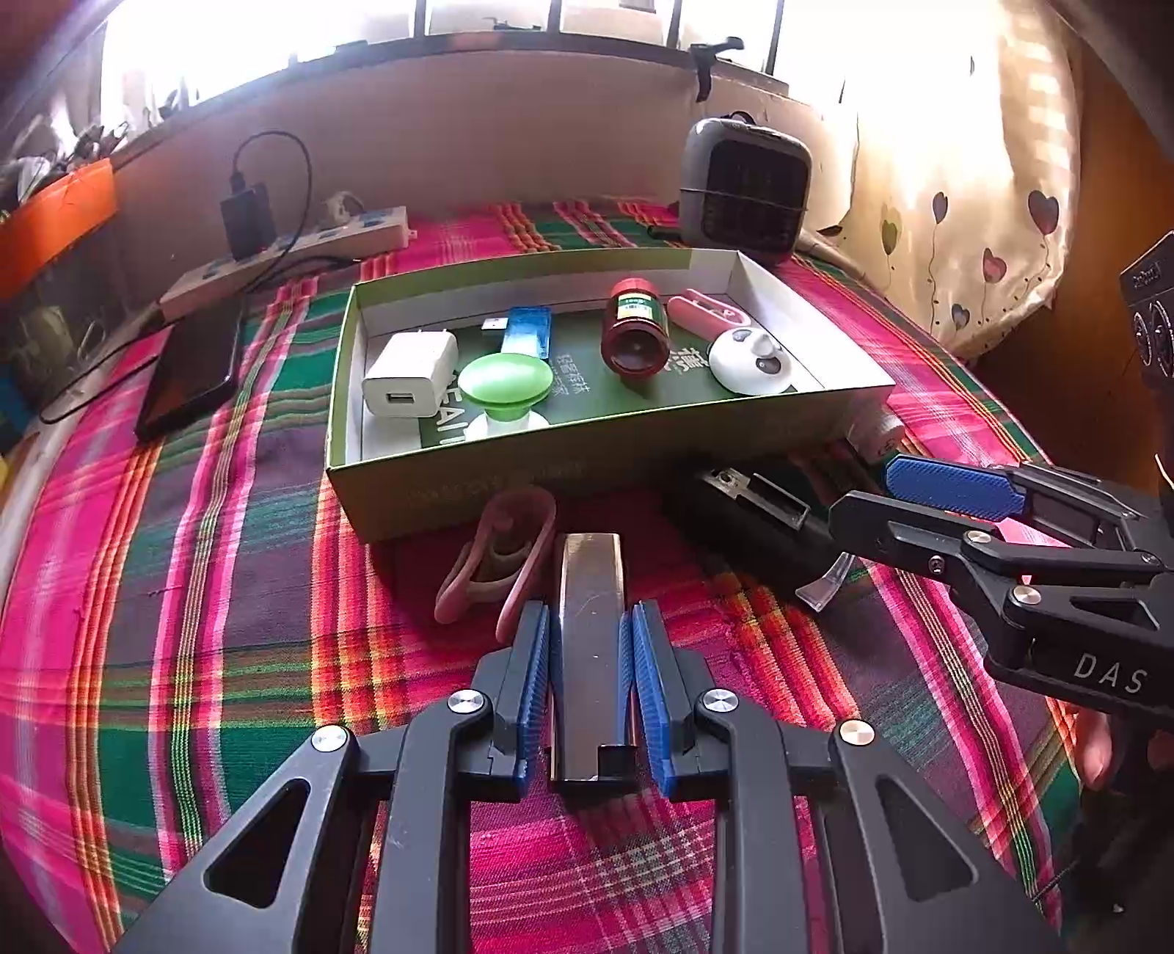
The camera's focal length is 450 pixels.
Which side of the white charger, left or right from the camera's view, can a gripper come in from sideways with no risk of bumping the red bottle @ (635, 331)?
Left.
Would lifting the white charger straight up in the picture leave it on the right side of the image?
No.
